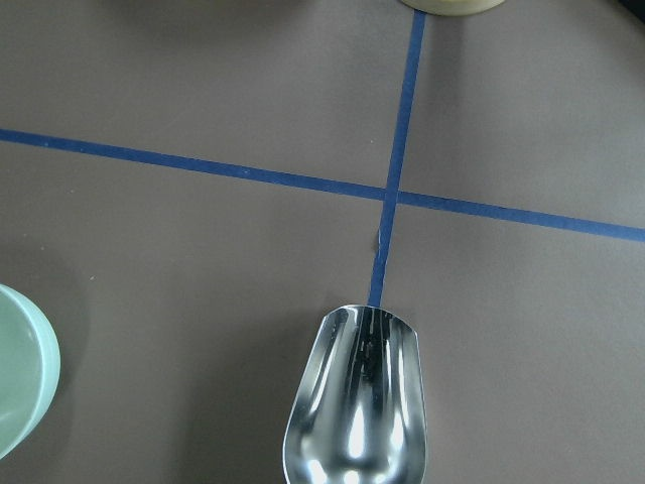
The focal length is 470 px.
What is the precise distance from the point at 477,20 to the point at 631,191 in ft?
0.607

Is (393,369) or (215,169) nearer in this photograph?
(393,369)

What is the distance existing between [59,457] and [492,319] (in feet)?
1.143

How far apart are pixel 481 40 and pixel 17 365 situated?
0.454 m

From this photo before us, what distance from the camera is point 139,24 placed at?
39.5 centimetres

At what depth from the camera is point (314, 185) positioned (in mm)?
374

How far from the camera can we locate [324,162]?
376 mm

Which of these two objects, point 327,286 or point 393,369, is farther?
point 327,286

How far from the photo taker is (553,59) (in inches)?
14.98

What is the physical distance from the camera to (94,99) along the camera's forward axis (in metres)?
0.389

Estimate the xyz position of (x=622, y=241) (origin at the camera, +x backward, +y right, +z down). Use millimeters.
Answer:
(-362, 232, 1)

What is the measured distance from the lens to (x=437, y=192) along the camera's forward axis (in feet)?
1.216

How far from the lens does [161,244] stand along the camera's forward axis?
373mm

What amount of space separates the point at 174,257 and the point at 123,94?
145 millimetres

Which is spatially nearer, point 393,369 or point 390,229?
point 393,369

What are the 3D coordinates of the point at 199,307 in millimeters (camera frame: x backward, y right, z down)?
(-366, -98, 52)

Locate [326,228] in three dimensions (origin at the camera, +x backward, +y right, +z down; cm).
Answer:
(-37.0, 0.2, -1.0)

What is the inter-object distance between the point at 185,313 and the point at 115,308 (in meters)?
0.057

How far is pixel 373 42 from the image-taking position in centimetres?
38.7

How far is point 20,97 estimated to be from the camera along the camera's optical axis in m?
0.391

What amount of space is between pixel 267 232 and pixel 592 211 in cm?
25.6
